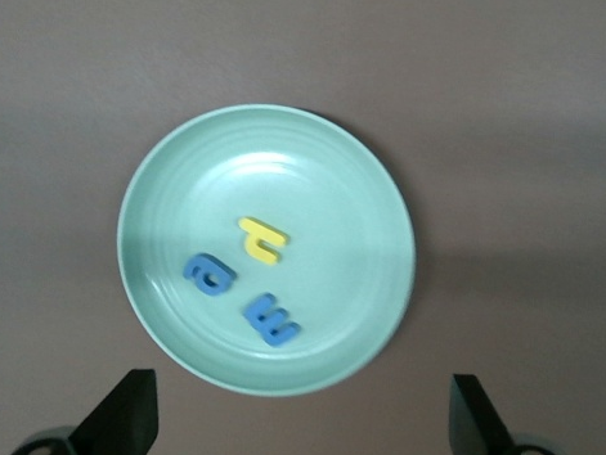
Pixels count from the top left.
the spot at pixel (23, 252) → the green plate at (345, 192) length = 24.7 cm
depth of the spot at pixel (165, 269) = 36.4 cm
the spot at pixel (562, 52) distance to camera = 30.3 cm
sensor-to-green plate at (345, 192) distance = 33.5 cm
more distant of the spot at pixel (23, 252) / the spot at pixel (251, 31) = The spot at pixel (23, 252)
